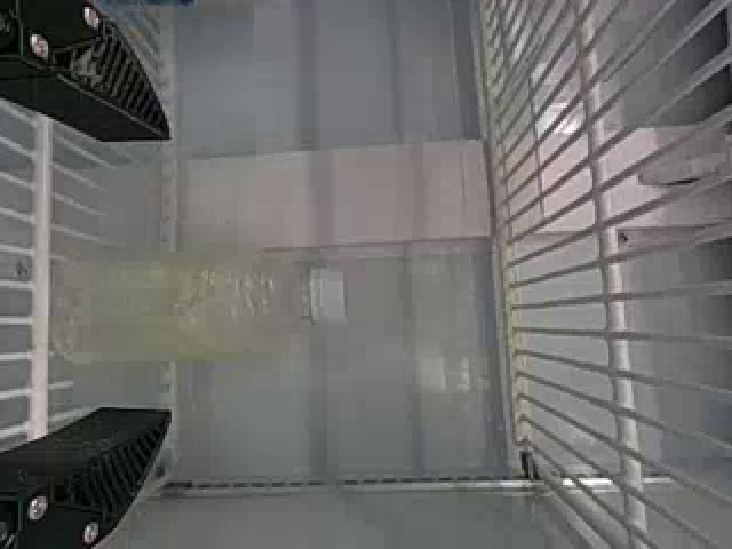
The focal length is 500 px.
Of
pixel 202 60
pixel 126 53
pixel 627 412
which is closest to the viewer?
pixel 126 53

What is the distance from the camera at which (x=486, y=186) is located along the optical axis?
414 mm

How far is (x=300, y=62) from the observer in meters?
0.448

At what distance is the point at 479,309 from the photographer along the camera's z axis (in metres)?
0.429

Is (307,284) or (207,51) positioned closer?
(307,284)

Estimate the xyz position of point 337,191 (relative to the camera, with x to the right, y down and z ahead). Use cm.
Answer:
(-2.5, -7.0, 41.8)

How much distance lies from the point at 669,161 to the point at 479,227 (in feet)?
0.522

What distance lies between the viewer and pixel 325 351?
42.8 centimetres

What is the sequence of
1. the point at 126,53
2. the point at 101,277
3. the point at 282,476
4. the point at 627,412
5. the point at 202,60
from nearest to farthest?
the point at 126,53, the point at 627,412, the point at 101,277, the point at 282,476, the point at 202,60

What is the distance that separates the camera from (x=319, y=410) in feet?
1.390

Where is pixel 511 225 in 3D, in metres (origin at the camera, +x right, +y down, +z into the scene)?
(0.114, -0.039, 0.396)

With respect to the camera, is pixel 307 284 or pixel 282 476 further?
pixel 282 476

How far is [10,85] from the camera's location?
116 millimetres

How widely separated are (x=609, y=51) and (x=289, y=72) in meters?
0.277

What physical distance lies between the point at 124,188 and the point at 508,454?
15.41 inches

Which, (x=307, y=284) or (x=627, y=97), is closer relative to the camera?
(x=307, y=284)

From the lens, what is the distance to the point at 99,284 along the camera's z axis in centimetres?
24.9

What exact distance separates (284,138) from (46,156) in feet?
0.738

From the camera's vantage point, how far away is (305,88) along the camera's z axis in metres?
0.447

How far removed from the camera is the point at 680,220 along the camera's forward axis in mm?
408

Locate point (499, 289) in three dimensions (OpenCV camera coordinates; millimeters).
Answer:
(112, 12, 422)

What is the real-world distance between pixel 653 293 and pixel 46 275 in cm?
27.5

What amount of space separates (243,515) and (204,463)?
0.353 feet
